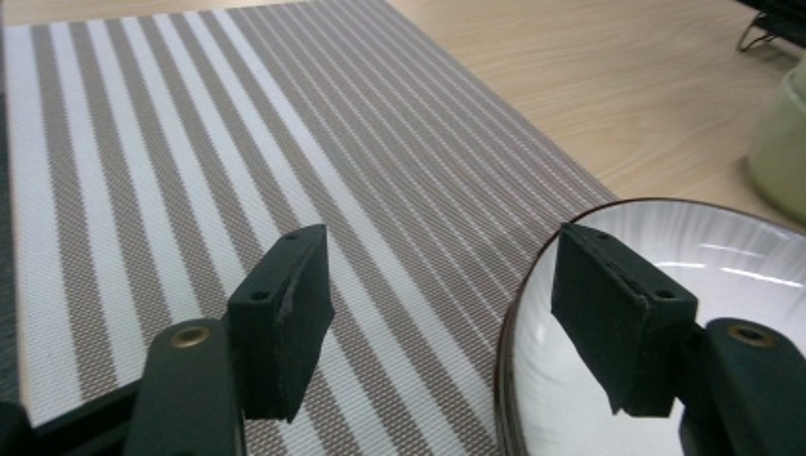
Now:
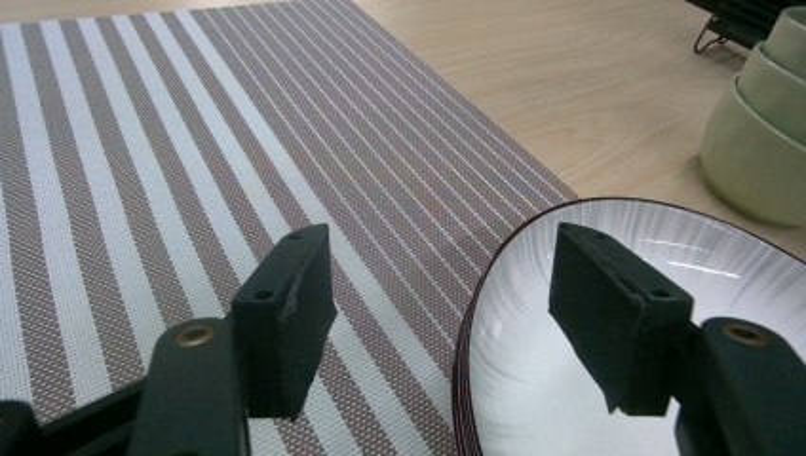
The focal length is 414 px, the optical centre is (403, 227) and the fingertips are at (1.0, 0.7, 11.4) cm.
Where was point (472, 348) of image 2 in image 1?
[516, 351]
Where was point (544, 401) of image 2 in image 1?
[589, 408]
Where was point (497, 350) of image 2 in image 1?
[541, 354]
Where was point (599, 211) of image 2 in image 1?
[645, 213]
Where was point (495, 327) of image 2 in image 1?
[538, 331]
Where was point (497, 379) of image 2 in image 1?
[542, 384]
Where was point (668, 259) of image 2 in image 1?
[718, 264]
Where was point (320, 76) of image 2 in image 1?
[355, 76]
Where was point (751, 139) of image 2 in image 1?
out of view
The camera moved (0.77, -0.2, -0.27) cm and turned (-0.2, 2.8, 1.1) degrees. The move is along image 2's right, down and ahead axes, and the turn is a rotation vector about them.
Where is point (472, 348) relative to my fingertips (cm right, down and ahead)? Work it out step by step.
Match in image 1: (516, 351)
Lens distortion: small
Without the rotation = (516, 351) rotated by (0.2, -2.8, -1.1) degrees = (497, 346)
Disparity in x = 497 − 472 = 25 px
Pixels from centre = 497 − 403 = 94 px
Depth = (focal length × move right − pixels from centre × move ahead) / disparity = (414 × 0.77 − 94 × (-0.27)) / 25 = (318.78 − (-25.38)) / 25 = 344.16 / 25 = 13.8 cm
Right of the camera = (x − centre x) × depth / focal length = (472 − 403) × 13.8 / 414 = 2.3 cm
Down from the camera = (y − centre y) × depth / focal length = (348 − 227) × 13.8 / 414 = 4.0 cm
From the fingertips = (right, down, depth) − fingertips = (2.3, 4.0, 13.8) − (1.0, 0.7, 11.4) = (1.3, 3.3, 2.4) cm
Between the fingers? no
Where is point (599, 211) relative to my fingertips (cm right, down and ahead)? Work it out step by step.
Match in image 1: (645, 213)
Lens distortion: small
Without the rotation = (645, 213) rotated by (0.2, -2.8, -1.1) degrees = (618, 208)
Disparity in x = 618 − 599 = 19 px
Pixels from centre = 618 − 403 = 215 px
Depth = (focal length × move right − pixels from centre × move ahead) / disparity = (414 × 0.77 − 215 × (-0.27)) / 19 = (318.78 − (-58.05)) / 19 = 376.83 / 19 = 19.8 cm
Right of the camera = (x − centre x) × depth / focal length = (599 − 403) × 19.8 / 414 = 9.4 cm
Down from the camera = (y − centre y) × depth / focal length = (211 − 227) × 19.8 / 414 = -0.8 cm
From the fingertips = (right, down, depth) − fingertips = (9.4, -0.8, 19.8) − (1.0, 0.7, 11.4) = (8.4, -1.5, 8.4) cm
Between the fingers? no
